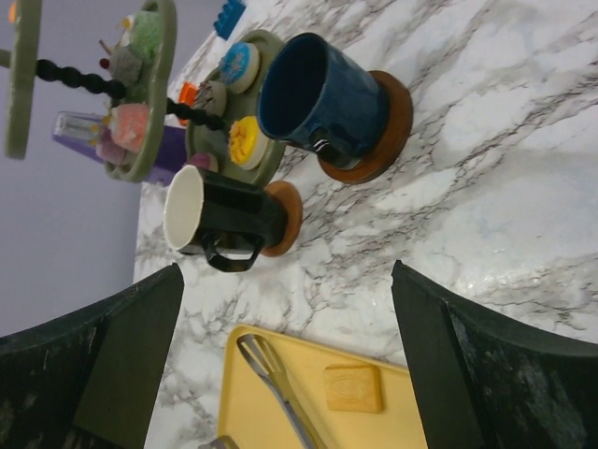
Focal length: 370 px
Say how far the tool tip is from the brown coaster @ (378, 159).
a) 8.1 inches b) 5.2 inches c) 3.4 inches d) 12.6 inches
a)
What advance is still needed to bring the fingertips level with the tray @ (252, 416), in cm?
2.0 centimeters
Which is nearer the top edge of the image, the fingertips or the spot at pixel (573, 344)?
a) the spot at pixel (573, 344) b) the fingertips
b)
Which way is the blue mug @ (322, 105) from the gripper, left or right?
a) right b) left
a)
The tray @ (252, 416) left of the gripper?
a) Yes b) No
a)
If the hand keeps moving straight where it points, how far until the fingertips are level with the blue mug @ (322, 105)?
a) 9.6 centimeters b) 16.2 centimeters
b)
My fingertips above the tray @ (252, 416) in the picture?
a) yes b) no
a)
